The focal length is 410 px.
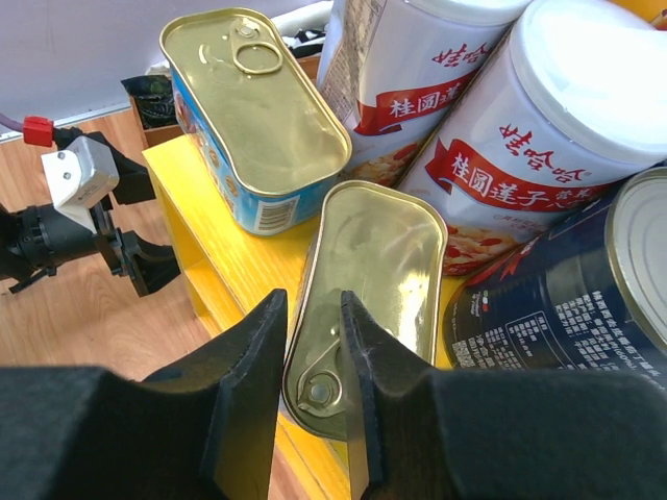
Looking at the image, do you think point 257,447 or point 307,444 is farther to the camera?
point 307,444

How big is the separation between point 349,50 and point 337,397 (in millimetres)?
134

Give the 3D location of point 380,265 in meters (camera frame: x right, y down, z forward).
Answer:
(0.020, 0.007, 0.160)

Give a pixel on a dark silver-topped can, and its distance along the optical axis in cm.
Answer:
(563, 302), 13.1 cm

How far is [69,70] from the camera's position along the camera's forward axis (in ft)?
1.877

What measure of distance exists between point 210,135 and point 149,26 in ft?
1.749

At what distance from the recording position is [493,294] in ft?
0.560

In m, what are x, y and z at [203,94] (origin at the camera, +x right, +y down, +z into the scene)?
(-0.055, -0.066, 0.174)

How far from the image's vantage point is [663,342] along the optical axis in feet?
0.352

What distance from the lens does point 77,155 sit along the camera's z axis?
308mm

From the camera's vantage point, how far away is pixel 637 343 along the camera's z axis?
112 millimetres

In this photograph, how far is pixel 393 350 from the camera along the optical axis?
0.090 metres

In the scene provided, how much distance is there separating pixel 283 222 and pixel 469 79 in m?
0.100

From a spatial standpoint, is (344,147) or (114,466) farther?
(344,147)

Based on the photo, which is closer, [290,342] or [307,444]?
[290,342]

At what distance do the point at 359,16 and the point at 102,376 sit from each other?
0.148 meters

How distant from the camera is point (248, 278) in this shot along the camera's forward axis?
0.197 m

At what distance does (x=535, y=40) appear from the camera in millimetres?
122
